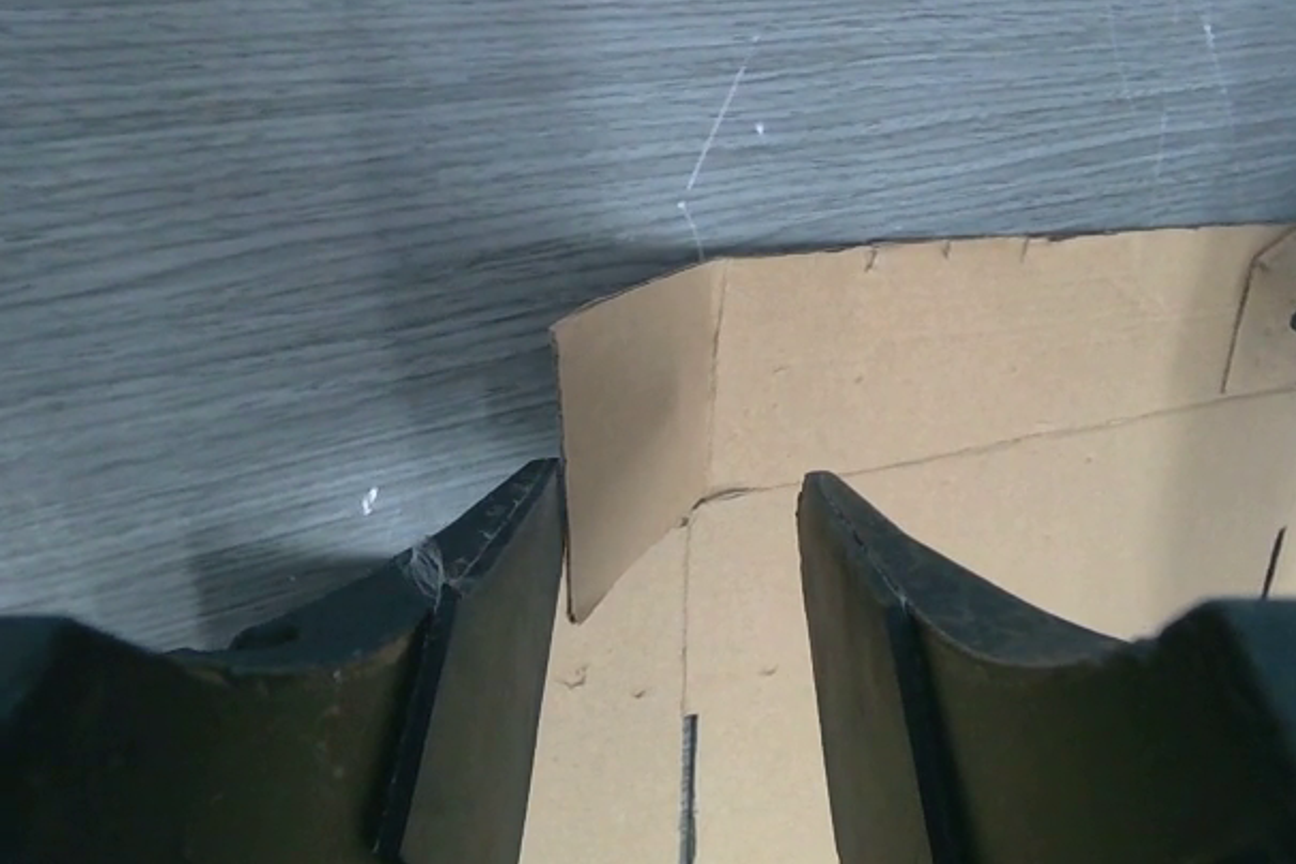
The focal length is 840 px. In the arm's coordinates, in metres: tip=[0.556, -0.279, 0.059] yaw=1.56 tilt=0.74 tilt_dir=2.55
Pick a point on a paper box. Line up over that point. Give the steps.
Paper box: at (1100, 420)
Where the gripper would land: (627, 433)
Error right in the image ≈ 0.161 m
Error up in the image ≈ -0.024 m
Image right, in the arm's axes = (cos(yaw), sin(yaw)) = (cos(1.56), sin(1.56)) = (0.011, 1.000)
Image up, in the arm's axes = (-sin(yaw), cos(yaw)) = (-1.000, 0.011)
Move = error right × image right + error up × image up = 0.161 × (0.011, 1.000) + (-0.024) × (-1.000, 0.011) = (0.026, 0.161) m
New position = tip + move = (0.556, -0.279) + (0.026, 0.161) = (0.582, -0.118) m
Distance to move = √(0.026² + 0.161²) = 0.163 m
Already lined up (within 0.02 m)? 0.163 ≥ 0.02, so no
